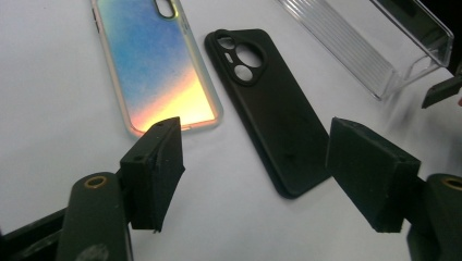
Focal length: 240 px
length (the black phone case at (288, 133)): 16.2 centimetres
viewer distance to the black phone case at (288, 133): 20.4 centimetres
